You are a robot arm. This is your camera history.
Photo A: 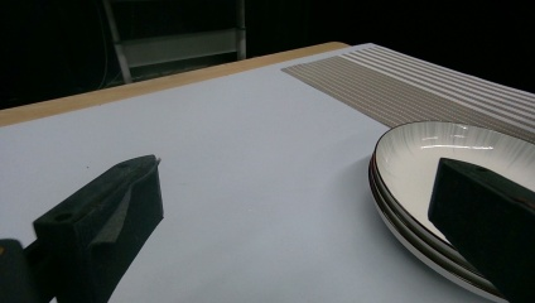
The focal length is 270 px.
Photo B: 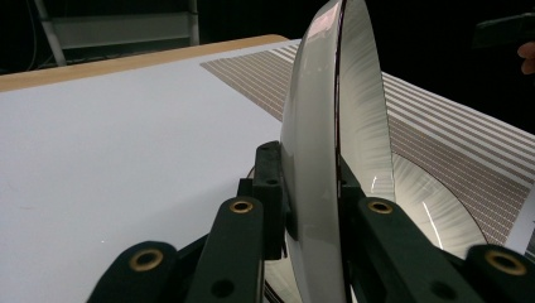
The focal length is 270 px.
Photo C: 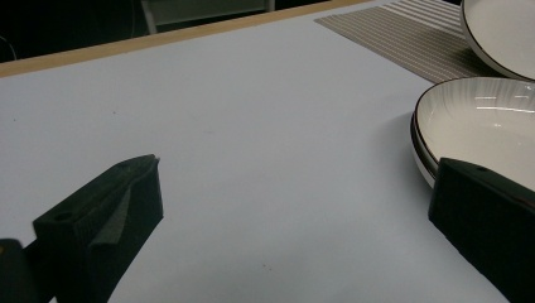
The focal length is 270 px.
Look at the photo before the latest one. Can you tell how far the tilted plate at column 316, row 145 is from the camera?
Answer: 0.077 m
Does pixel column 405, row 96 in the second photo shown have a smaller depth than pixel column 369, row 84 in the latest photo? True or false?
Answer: false
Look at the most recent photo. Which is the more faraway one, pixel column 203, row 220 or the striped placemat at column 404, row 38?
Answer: the striped placemat at column 404, row 38
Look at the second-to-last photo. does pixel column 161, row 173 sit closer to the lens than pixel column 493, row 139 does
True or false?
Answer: true
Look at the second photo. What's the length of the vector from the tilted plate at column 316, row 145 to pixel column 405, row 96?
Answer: 0.446 m
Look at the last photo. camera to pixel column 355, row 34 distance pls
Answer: 0.418 m
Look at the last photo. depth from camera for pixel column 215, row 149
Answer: 0.241 m
